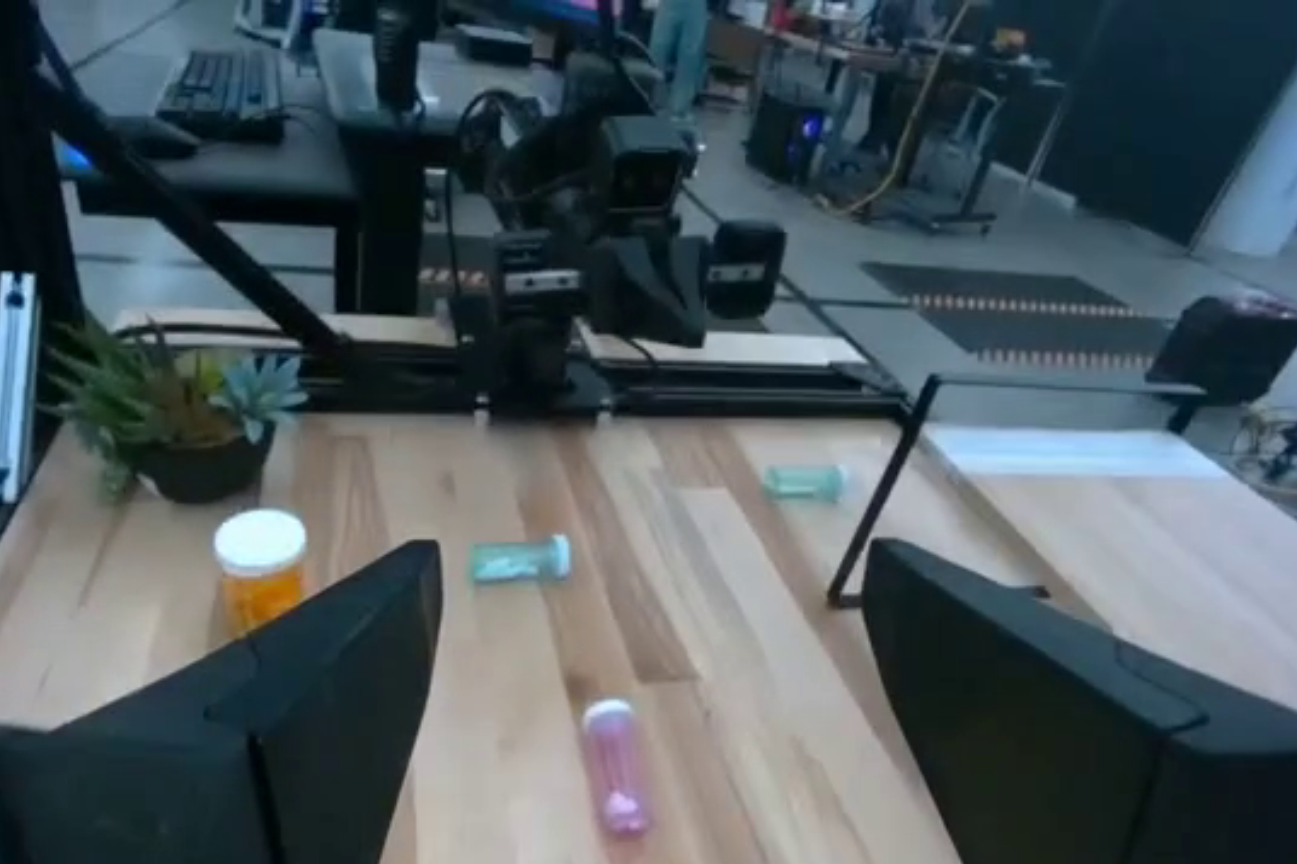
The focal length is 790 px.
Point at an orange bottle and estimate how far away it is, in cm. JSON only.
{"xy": [262, 536], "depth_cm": 41.2}
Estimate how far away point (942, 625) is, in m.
0.087
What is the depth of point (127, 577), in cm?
45.9
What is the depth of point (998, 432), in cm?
46.9
